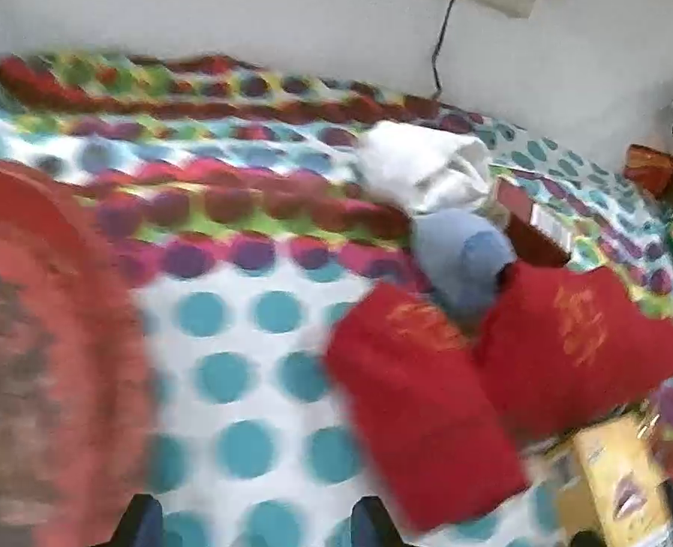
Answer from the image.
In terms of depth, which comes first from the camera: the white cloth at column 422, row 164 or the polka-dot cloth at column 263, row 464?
The polka-dot cloth
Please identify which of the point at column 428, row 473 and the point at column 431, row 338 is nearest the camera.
The point at column 428, row 473
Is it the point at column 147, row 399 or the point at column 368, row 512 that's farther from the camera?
The point at column 147, row 399
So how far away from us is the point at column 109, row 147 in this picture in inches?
10.1 inches
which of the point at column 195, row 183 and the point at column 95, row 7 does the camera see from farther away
The point at column 95, row 7
